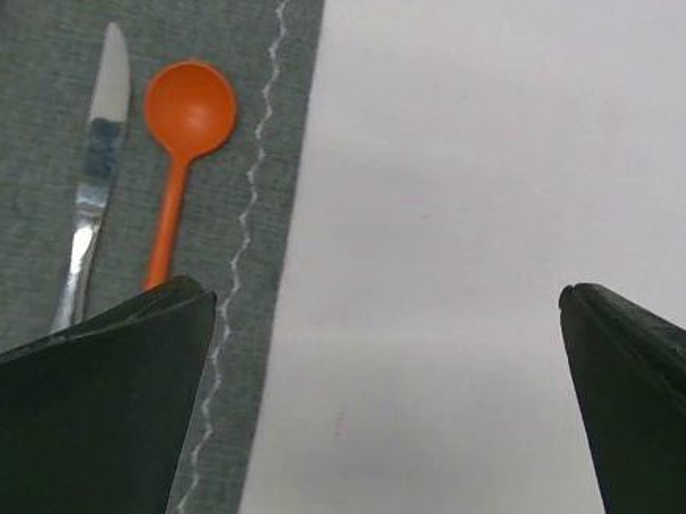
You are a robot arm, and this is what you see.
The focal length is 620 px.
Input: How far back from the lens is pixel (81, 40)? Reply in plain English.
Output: Its depth is about 11.6 in.
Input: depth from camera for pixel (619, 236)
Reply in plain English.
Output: Roughly 14.2 in from the viewpoint.
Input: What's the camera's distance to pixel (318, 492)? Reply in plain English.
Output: About 12.0 in from the camera.
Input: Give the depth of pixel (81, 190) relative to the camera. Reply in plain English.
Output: Its depth is about 11.4 in.
